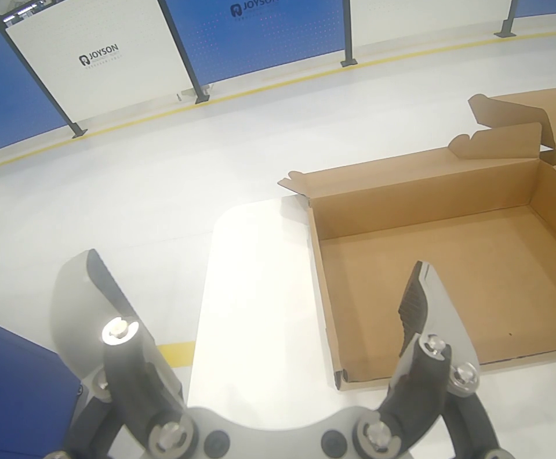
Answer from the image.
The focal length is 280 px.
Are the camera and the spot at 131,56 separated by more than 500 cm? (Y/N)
N
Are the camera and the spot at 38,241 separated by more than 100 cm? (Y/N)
Y
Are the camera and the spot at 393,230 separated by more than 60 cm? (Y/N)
N
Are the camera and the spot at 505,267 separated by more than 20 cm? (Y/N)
Y
